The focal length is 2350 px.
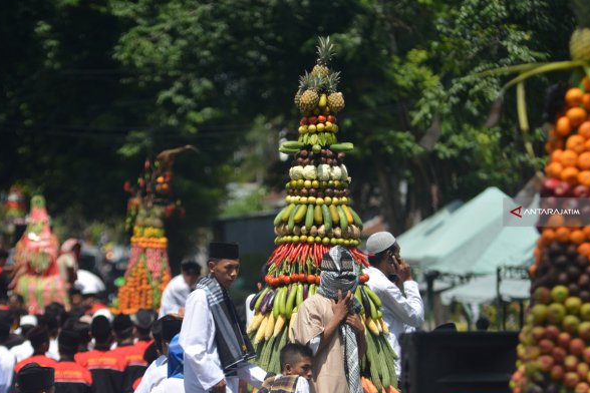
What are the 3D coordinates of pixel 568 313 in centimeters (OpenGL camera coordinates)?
(121, -52, -1045)

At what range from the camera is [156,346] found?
790 inches

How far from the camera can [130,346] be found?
22.1 m

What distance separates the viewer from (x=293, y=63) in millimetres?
51395

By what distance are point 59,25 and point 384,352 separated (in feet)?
137

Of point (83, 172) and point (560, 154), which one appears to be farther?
point (83, 172)

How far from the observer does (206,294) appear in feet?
53.1

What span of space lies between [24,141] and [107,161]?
3.91 metres

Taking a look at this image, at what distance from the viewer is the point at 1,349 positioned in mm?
22694

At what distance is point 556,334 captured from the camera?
10.4 m

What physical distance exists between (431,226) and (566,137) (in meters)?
33.6

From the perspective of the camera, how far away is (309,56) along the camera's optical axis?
165ft

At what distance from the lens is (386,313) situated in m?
19.1

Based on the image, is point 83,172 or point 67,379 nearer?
point 67,379

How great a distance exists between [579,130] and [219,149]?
51770mm

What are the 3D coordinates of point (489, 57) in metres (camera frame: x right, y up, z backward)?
(2.29, 1.64, -27.73)

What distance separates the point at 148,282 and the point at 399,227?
2615 centimetres

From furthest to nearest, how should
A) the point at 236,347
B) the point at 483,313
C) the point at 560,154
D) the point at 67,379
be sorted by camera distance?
the point at 483,313 → the point at 67,379 → the point at 236,347 → the point at 560,154

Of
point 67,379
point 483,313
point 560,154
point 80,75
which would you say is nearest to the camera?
point 560,154

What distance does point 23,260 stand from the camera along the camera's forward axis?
112 ft

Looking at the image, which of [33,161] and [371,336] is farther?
[33,161]

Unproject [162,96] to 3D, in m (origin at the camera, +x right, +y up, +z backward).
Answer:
(-2.96, 2.22, -52.45)

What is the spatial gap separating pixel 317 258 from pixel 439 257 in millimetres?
20185
